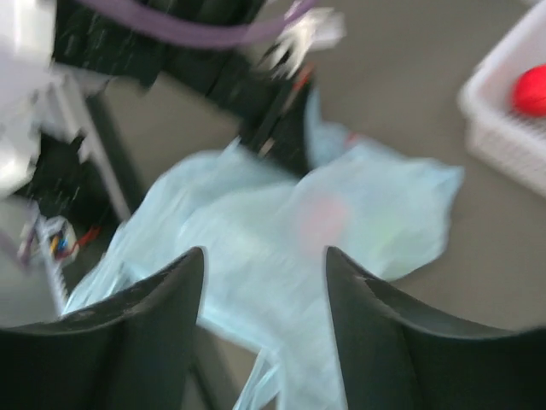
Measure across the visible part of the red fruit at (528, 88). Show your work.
Actual size ≈ 5.5 cm
Edges: (528, 70), (528, 114)
Size in pixels = 114 − 70 = 44 px
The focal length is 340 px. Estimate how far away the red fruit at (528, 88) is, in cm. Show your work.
Distance from the camera = focal length × actual size ÷ size in pixels = 340 × 5.5 ÷ 44 = 42.5 cm
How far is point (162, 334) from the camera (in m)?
0.089
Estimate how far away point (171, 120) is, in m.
0.551
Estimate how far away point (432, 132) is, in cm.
47.1
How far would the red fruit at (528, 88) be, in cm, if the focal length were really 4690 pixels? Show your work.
Distance from the camera = focal length × actual size ÷ size in pixels = 4690 × 5.5 ÷ 44 = 586.2 cm
